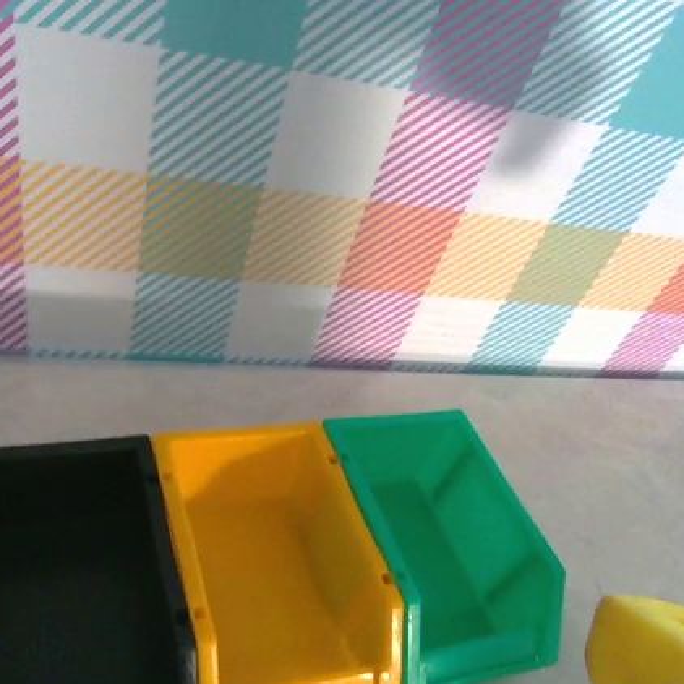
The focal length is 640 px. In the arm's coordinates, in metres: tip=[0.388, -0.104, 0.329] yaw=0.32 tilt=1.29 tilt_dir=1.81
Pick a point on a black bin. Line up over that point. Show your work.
Black bin: at (62, 590)
Going straight down, the gripper lands: below the picture
Offset right in the picture ≈ -0.060 m
Offset up in the picture ≈ 0.166 m
Picture right, in the arm's axes = (cos(yaw), sin(yaw)) = (cos(0.32), sin(0.32)) = (0.949, 0.315)
Picture up, in the arm's axes = (-sin(yaw), cos(yaw)) = (-0.315, 0.949)
Move = offset right · picture right + offset up · picture up = -0.060 · (0.949, 0.315) + 0.166 · (-0.315, 0.949) = (-0.109, 0.139) m
New position = tip + move = (0.388, -0.104) + (-0.109, 0.139) = (0.279, 0.035) m
Length of the move = √((-0.109)² + 0.139²) = 0.177 m
Lined up to begin with (within 0.02 m)? 0.177 ≥ 0.02, so no
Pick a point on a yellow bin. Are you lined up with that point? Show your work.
Yellow bin: at (295, 603)
Going straight down, the gripper lands: below the picture
Offset right in the picture ≈ 0.094 m
Offset up in the picture ≈ 0.174 m
Picture right, in the arm's axes = (cos(yaw), sin(yaw)) = (cos(0.32), sin(0.32)) = (0.949, 0.315)
Picture up, in the arm's axes = (-sin(yaw), cos(yaw)) = (-0.315, 0.949)
Move = offset right · picture right + offset up · picture up = 0.094 · (0.949, 0.315) + 0.174 · (-0.315, 0.949) = (0.034, 0.195) m
New position = tip + move = (0.388, -0.104) + (0.034, 0.195) = (0.422, 0.091) m
Length of the move = √(0.034² + 0.195²) = 0.198 m
Lined up (within 0.02 m)? 0.198 ≥ 0.02, so no
